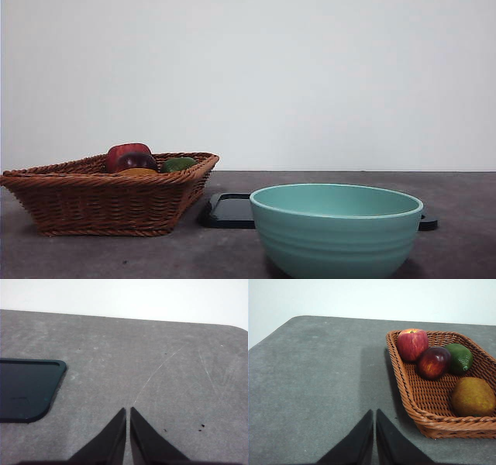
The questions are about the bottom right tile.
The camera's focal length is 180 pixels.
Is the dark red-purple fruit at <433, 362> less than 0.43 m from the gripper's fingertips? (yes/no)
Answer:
Yes.
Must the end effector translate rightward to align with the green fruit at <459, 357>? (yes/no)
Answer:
Yes.
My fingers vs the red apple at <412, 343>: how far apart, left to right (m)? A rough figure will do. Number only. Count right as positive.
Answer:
0.08
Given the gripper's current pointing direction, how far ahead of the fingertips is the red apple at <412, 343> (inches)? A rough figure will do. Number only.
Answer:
10
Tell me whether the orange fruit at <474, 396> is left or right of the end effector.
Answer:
right
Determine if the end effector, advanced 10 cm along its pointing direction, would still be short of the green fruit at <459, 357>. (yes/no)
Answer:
Yes.
